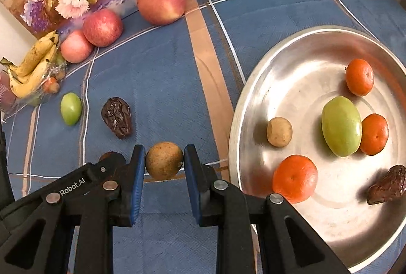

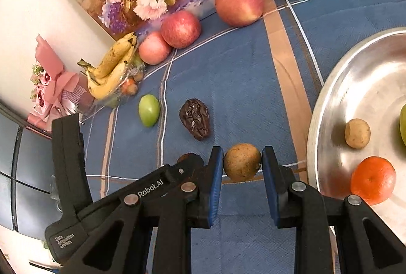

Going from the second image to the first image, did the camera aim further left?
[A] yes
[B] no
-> B
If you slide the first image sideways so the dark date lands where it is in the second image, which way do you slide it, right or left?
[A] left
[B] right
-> B
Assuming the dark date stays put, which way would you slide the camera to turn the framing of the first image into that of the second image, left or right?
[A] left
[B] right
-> A
